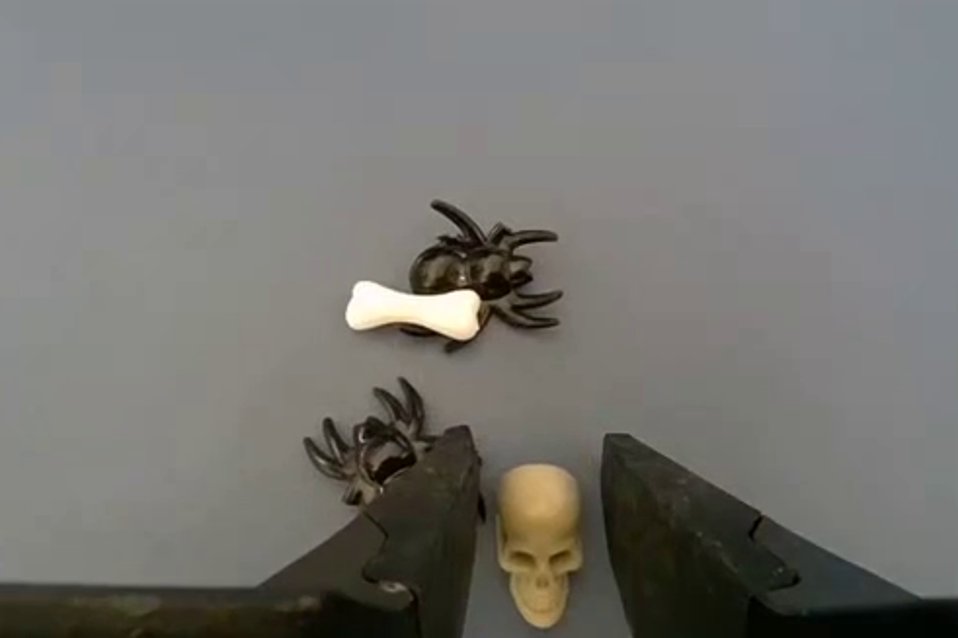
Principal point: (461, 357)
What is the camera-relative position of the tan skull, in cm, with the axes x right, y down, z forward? (1.2, 2.9, 10.1)
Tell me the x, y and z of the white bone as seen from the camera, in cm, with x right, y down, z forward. (-0.9, -0.8, 11.7)
